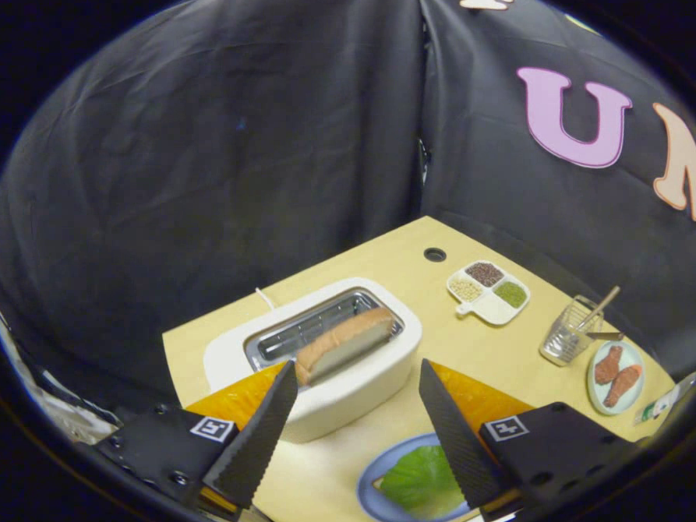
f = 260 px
[INFO] deeper object, pixel (501, 407) vs the white divided dish at pixel (489, 291): white divided dish at pixel (489, 291)
[INFO] the white toaster at pixel (361, 383) camera depth (centimeters): 18
[INFO] line length the white divided dish at pixel (489, 291) to the white toaster at pixel (361, 383) (centimeters): 37
[INFO] nearest pick (pixel (235, 358), pixel (218, 216)): pixel (235, 358)
[INFO] pixel (174, 142) to pixel (501, 407) dist (centimeters): 58
[INFO] camera range to pixel (174, 142) (centimeters): 35
